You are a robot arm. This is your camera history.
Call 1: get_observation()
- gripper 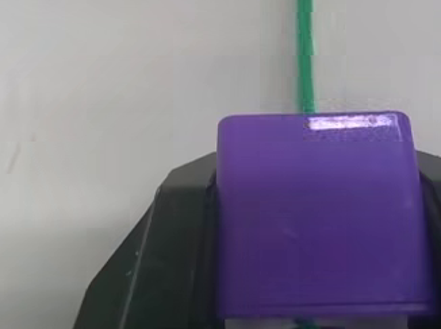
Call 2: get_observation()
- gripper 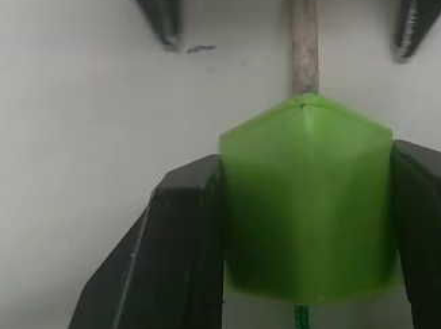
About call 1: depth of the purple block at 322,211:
72 mm
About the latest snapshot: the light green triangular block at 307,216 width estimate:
27 mm
